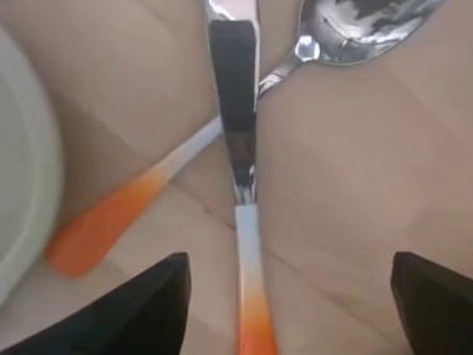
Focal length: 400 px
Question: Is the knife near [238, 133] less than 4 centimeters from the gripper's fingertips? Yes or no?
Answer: No

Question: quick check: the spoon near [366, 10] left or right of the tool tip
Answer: The spoon near [366, 10]? right.

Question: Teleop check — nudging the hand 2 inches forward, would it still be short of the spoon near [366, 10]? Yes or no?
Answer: Yes

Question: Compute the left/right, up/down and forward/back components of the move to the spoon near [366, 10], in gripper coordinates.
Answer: Move 3.4 centimeters right, 7.3 centimeters up and 6.9 centimeters forward.

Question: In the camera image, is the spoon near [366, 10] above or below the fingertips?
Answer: The spoon near [366, 10] appears above the fingertips in the camera image.

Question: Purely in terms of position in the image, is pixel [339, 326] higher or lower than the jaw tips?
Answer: Pixel [339, 326] is lower in the image.

